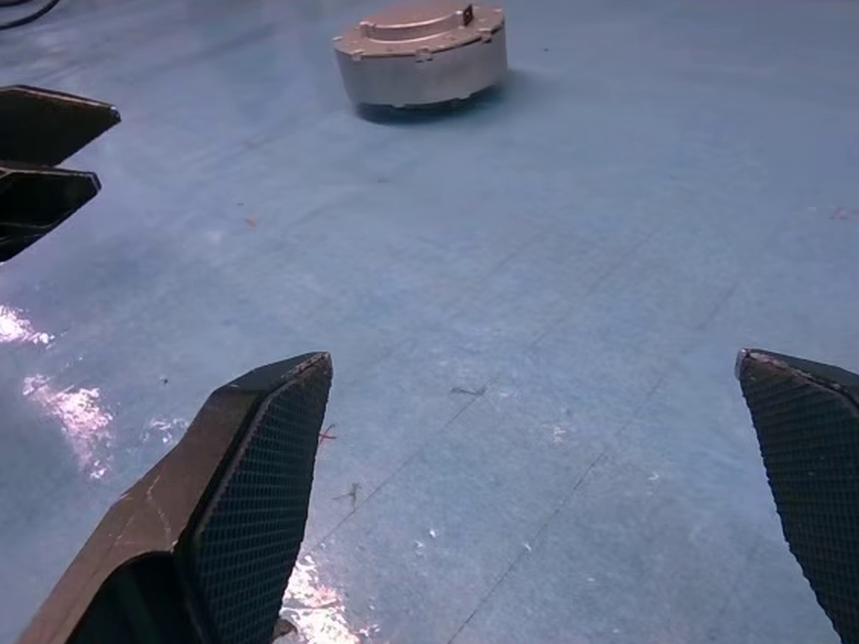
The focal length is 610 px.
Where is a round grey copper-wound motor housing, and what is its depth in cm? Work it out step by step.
Location: (425, 52)
Edge pixels: (338, 60), (505, 44)
Apparent size = √((505 - 338)² + (60 - 44)²) = 168 px
True size ≈ 9.7 cm
Depth = focal length · true size / apparent size = 610 · 9.7 / 168 = 35.2 cm
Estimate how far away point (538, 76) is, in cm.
39.0
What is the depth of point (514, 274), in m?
0.237
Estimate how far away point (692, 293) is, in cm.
21.8
